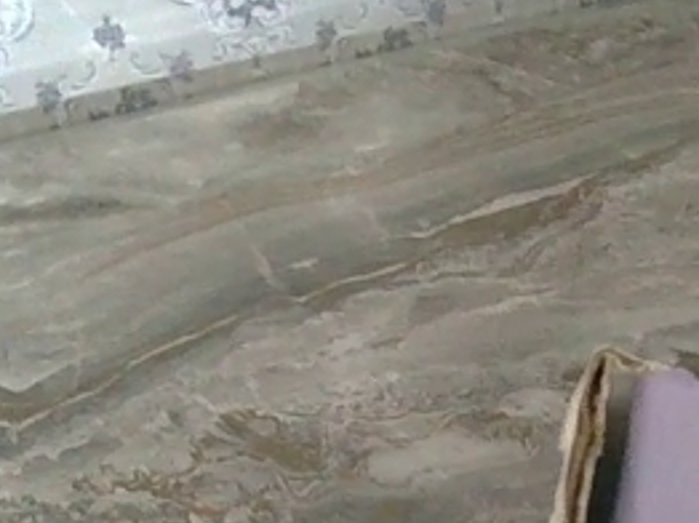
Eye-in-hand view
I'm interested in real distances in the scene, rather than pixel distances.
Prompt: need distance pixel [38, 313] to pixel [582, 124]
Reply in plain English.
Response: Pixel [38, 313] and pixel [582, 124] sit about 20.0 centimeters from each other.

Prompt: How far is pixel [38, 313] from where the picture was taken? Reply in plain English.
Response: The scene depth at pixel [38, 313] is 30.8 centimeters.

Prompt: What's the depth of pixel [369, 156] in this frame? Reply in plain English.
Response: The z-distance from the camera to pixel [369, 156] is 36.9 centimeters.

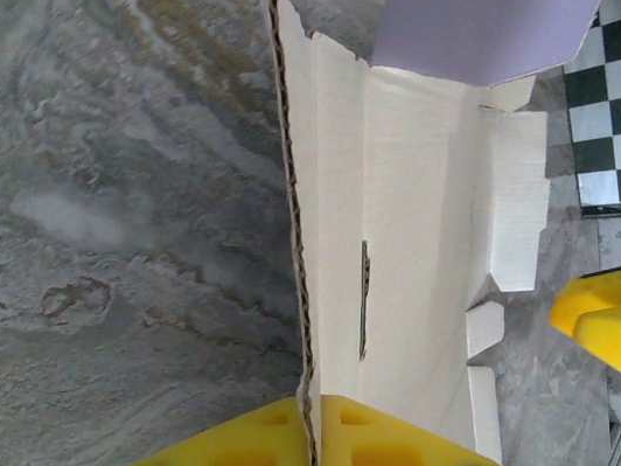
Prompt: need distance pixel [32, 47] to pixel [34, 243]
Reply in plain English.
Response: Pixel [32, 47] and pixel [34, 243] sit about 5.8 centimeters from each other.

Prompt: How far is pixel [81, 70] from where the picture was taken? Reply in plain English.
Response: The scene depth at pixel [81, 70] is 14.6 centimeters.

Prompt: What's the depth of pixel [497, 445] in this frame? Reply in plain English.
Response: The z-distance from the camera to pixel [497, 445] is 35.0 centimeters.

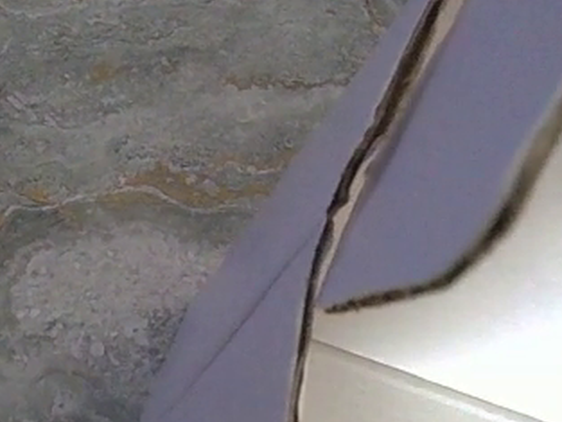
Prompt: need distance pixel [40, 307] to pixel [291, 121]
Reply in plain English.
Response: Pixel [40, 307] and pixel [291, 121] sit about 11.3 centimeters from each other.

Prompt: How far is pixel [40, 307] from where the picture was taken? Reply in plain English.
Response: The scene depth at pixel [40, 307] is 18.0 centimeters.

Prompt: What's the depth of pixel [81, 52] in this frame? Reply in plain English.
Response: The z-distance from the camera to pixel [81, 52] is 22.0 centimeters.

